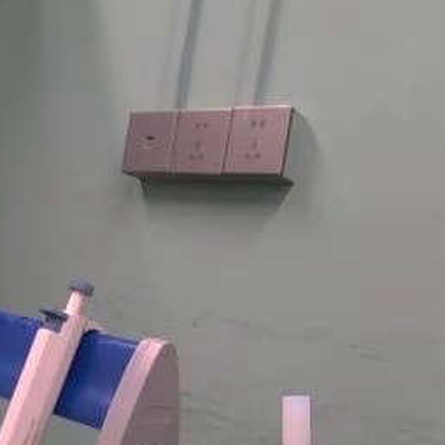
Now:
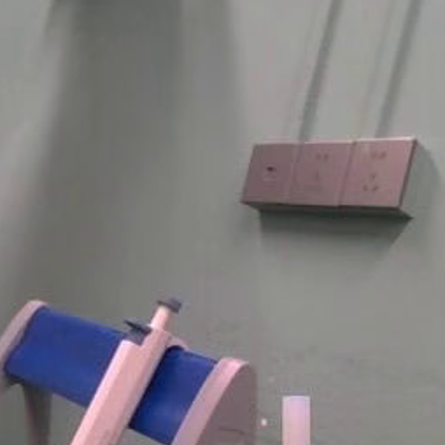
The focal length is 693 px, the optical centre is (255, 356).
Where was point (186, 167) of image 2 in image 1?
[58, 136]
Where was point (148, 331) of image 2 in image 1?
[64, 318]
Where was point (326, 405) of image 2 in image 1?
[225, 367]
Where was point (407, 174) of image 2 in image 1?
[287, 141]
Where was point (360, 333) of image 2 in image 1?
[252, 297]
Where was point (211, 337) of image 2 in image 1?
[102, 310]
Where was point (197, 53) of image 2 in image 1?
[58, 15]
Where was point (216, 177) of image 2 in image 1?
[91, 146]
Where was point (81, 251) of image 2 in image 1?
out of view
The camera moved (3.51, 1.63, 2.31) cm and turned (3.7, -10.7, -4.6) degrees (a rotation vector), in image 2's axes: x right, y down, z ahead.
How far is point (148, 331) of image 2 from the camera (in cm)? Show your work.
Match in image 1: (64, 318)
Lens distortion: small
With the camera's turn undone = (64, 318) rotated by (-3.7, 10.7, 4.6) degrees = (200, 354)
Disparity in x = 200 - 148 = 52 px
Pixels from centre = 200 - 255 = -55 px
Depth = (focal length * move right - pixels from centre * move ahead) / disparity = (693 * 3.51 - (-55) * 2.31) / 52 = (2432.43 - (-127.05)) / 52 = 2559.48 / 52 = 49.2 cm
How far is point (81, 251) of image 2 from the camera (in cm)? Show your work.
Match in image 1: out of view, so can't triangulate
Depth by eye ~ 128.3 cm
